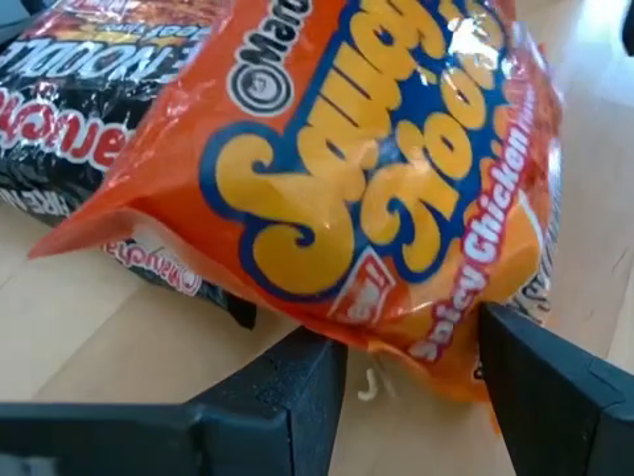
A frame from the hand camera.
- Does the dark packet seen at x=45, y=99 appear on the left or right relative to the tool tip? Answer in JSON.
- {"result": "left"}
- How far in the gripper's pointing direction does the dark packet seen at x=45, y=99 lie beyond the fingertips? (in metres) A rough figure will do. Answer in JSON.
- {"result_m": 0.04}
